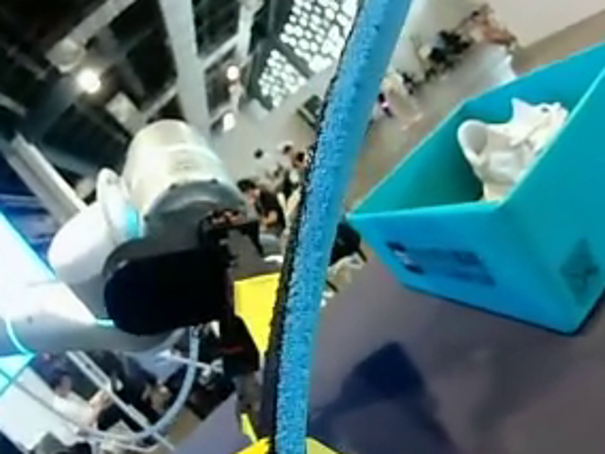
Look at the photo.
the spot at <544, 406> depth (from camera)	29.6 cm.
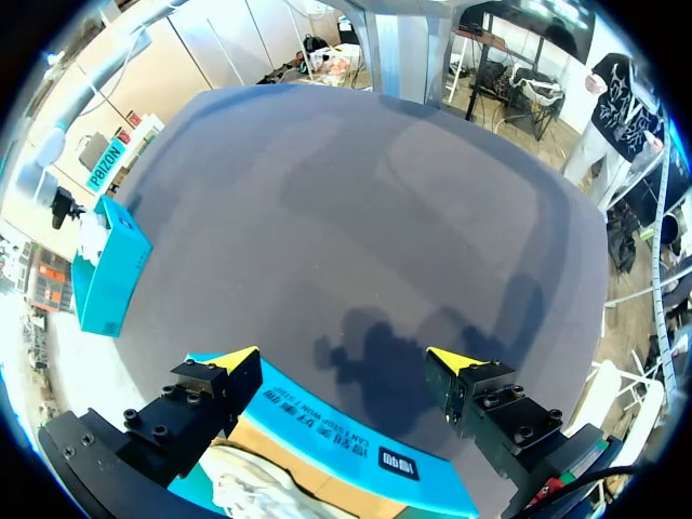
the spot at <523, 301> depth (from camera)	28.2 cm.
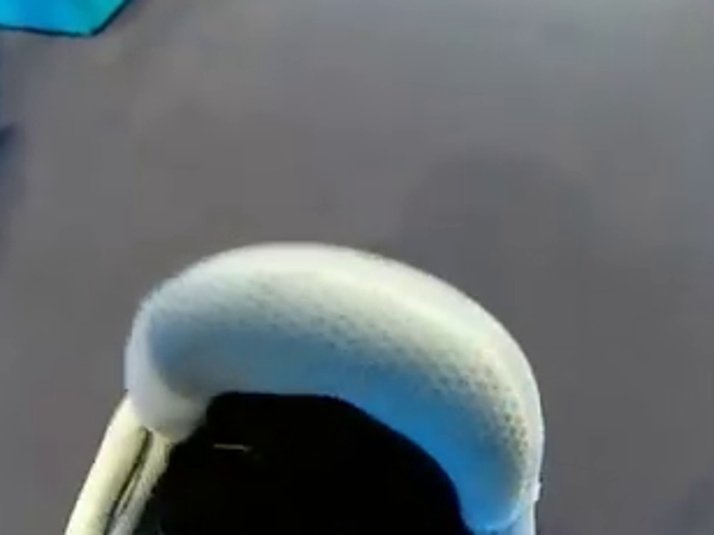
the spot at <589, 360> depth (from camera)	16.1 cm.
